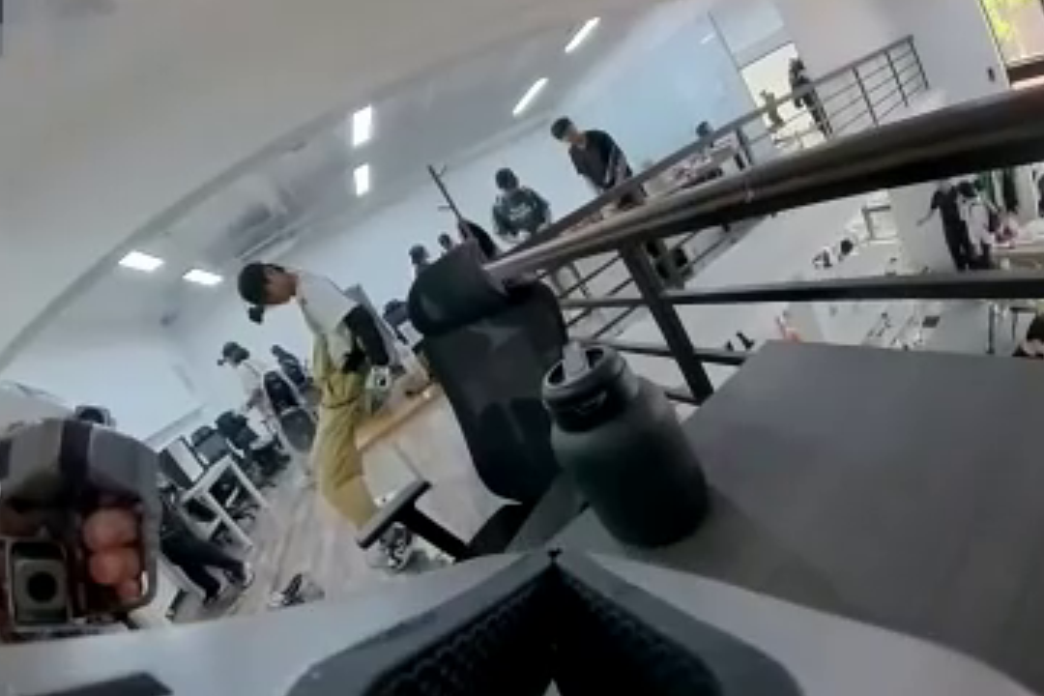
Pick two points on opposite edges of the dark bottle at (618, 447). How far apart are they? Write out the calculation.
Real span: about 12.2 cm
Edge pixels: (572, 478), (673, 411)
Span in the image = sqrt((673 - 572)^2 + (478 - 411)^2) = 121 px
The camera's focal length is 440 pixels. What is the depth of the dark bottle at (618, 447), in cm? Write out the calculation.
Depth = focal length * real span / span in the image = 440 * 12.2 / 121 = 44.4 cm
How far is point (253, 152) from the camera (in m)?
1.89
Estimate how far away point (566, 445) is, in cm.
43.1
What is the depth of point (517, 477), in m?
1.15
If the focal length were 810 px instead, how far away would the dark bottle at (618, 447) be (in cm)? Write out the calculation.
Depth = focal length * real span / span in the image = 810 * 12.2 / 121 = 81.7 cm
